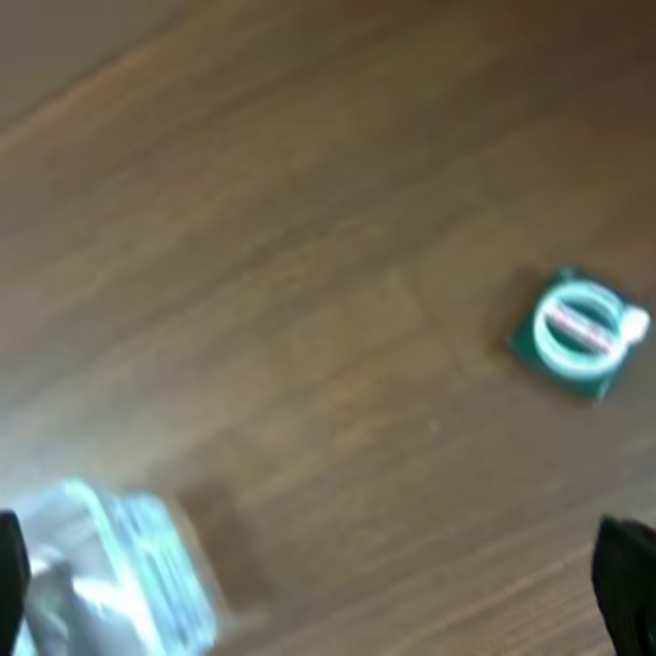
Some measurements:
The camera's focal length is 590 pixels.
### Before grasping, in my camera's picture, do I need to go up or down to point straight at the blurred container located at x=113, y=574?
Go down.

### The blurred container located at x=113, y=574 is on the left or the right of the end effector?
Left, judging by the image.

